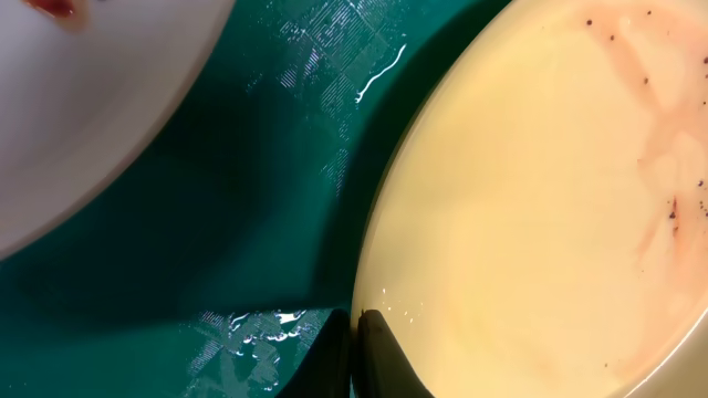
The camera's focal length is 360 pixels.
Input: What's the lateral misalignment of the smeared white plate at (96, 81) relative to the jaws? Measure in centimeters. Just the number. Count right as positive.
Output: -4.8
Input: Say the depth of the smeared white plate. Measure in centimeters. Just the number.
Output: 6.8
